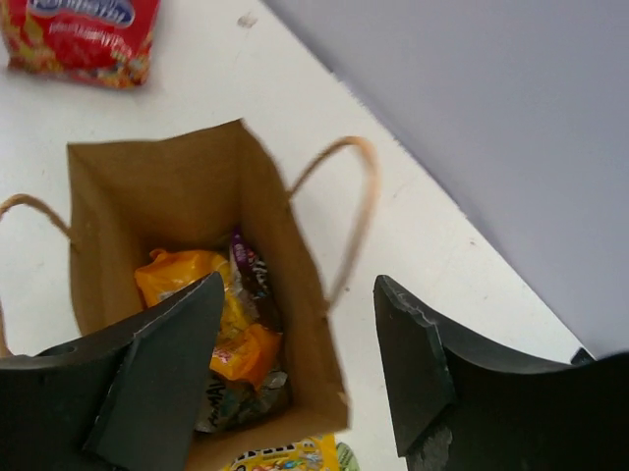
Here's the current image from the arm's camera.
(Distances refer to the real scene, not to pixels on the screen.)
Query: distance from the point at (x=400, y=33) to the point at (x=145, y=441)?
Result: I get 21.0 in.
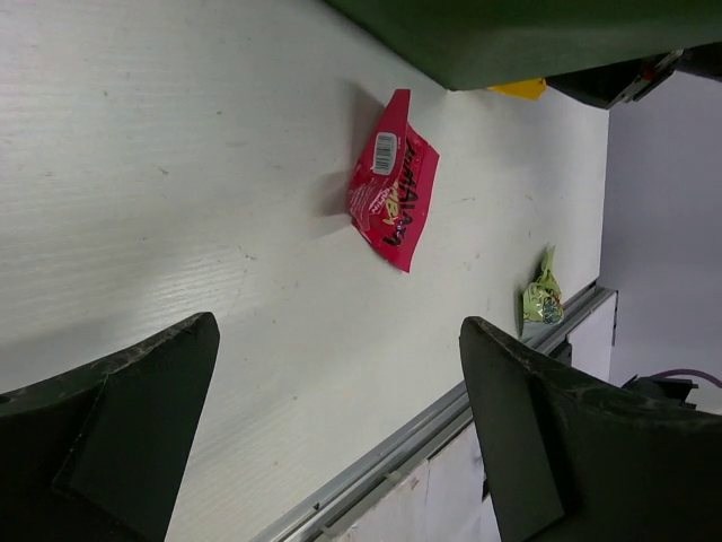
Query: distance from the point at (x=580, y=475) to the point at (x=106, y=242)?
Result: I get 6.8 in.
